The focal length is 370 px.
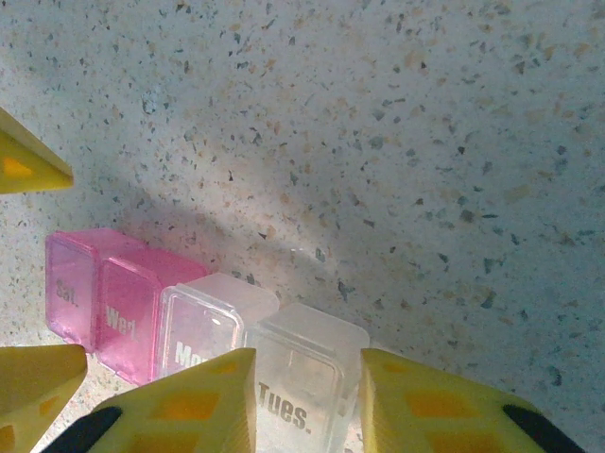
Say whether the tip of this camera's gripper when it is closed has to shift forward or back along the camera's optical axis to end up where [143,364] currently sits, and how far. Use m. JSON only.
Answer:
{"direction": "forward", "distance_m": 0.021}

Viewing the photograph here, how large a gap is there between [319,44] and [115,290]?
0.10 metres

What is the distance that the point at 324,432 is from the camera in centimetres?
8.9

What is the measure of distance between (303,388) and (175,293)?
4.4 cm

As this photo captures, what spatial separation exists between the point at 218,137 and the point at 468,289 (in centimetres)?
8.5

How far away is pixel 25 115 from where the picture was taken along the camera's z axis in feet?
0.54

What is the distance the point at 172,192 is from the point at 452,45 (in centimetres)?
9.7

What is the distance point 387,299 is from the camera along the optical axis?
100mm

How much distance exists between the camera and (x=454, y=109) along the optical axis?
8.7cm

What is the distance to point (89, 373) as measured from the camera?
0.17m

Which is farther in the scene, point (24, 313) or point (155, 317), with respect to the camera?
point (24, 313)

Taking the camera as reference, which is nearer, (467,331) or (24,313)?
(467,331)

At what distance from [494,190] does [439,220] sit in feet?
0.05

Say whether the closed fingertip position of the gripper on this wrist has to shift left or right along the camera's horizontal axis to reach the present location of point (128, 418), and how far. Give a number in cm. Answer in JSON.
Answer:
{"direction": "left", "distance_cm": 3.0}

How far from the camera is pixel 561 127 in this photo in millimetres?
78

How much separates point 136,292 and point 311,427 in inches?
2.52

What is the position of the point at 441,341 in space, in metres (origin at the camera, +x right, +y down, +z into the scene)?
(0.036, 0.029, 0.095)

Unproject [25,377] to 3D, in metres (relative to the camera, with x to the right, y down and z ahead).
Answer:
(-0.087, 0.046, 0.114)

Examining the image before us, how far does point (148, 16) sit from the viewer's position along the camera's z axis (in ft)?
0.41

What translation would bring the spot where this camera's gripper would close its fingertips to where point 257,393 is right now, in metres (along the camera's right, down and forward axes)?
(-0.013, 0.008, 0.003)

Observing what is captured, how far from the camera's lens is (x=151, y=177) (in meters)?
0.13

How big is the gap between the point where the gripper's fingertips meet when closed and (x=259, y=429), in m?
0.02

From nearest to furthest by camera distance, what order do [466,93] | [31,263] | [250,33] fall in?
1. [466,93]
2. [250,33]
3. [31,263]

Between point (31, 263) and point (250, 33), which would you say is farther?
point (31, 263)

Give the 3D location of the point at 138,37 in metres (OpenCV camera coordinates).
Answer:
(-0.058, -0.067, 0.128)

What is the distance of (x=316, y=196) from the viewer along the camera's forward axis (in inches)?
4.16

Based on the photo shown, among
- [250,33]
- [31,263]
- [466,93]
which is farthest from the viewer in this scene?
[31,263]
